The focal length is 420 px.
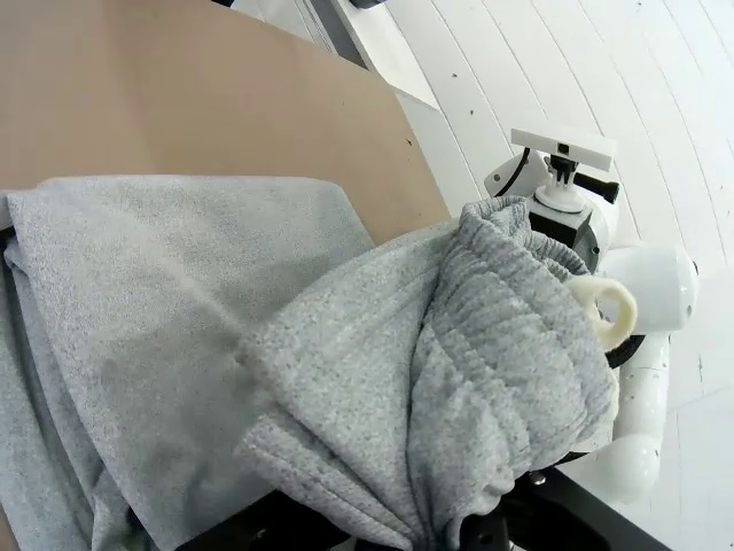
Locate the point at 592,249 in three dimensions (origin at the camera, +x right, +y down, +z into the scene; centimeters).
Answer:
(18.5, -2.5, 30.4)

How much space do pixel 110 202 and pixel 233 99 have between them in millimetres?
157

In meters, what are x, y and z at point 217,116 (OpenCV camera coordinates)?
(-0.106, -0.117, 0.267)

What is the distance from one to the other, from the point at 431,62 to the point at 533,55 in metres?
0.430

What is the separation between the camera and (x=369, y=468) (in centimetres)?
8.0

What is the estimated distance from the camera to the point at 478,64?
4.930 ft

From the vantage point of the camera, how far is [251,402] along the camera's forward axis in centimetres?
21.2

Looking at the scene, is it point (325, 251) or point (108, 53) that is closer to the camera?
point (108, 53)

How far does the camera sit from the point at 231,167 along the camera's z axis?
0.265m

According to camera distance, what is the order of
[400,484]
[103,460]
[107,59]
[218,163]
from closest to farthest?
[400,484]
[103,460]
[107,59]
[218,163]

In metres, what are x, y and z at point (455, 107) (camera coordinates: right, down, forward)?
(0.373, -0.718, 1.590)

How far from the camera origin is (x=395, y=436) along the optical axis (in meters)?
0.085

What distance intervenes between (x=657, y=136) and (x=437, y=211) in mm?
1384

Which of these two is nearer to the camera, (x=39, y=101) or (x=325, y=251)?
(x=39, y=101)

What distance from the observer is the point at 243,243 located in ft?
0.824

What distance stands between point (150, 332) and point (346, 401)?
0.430 ft

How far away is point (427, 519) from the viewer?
0.260ft

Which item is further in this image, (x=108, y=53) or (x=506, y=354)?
(x=108, y=53)

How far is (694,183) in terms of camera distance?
4.442 feet

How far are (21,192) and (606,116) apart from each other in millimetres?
1828

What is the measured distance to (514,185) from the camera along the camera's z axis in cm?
32.9

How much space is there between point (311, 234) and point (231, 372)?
144 millimetres

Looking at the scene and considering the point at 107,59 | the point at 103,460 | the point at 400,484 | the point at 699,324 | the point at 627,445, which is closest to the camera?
the point at 400,484
